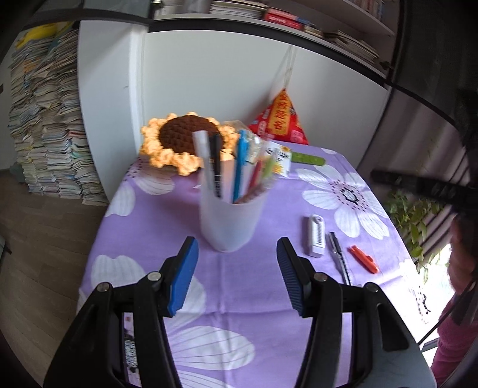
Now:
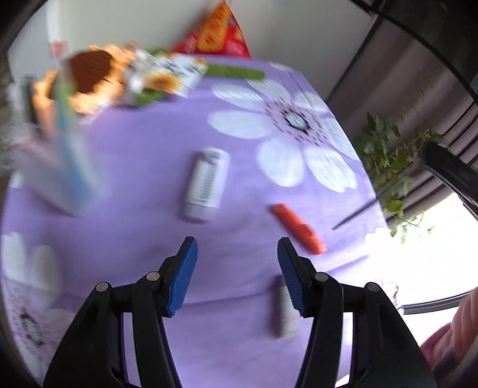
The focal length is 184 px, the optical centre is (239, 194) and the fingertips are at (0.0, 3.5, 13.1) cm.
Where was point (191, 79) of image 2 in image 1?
[287, 165]
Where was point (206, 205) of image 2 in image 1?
[322, 246]
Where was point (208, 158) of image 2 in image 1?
[317, 220]
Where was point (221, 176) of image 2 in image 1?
[323, 231]
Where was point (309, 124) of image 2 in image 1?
[356, 197]
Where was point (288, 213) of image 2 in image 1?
[357, 251]
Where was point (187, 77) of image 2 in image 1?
[284, 162]
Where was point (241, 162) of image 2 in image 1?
[327, 223]
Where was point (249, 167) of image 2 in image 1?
[332, 226]
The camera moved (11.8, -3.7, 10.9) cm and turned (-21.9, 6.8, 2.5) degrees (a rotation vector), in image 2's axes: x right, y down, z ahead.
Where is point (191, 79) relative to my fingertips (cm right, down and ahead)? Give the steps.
Match in image 1: (287, 165)
Lens distortion: too large to triangulate
Depth by eye ≈ 21.7 cm
Right of the camera ≈ -7.0 cm
Down from the camera ≈ -16.4 cm
From the fingertips = (right, down, depth) - fingertips = (-7.0, -16.4, 21.7) - (0.0, 3.5, 13.1) = (-7.0, -19.9, 8.6) cm
Would closing now pinch that exact spot? no
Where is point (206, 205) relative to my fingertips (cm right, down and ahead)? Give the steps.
Match in image 1: (322, 246)
Lens distortion: too large to triangulate
Depth by eye ≈ 15.6 cm
Right of the camera = (x - centre x) × depth / focal length = (206 - 239) × 15.6 / 184 = -2.8 cm
Down from the camera = (y - centre y) × depth / focal length = (205 - 194) × 15.6 / 184 = 0.9 cm
From the fingertips = (right, down, depth) - fingertips = (-2.8, 0.9, 15.6) - (0.0, 3.5, 13.1) = (-2.8, -2.6, 2.5) cm
Would closing now pinch that exact spot? no
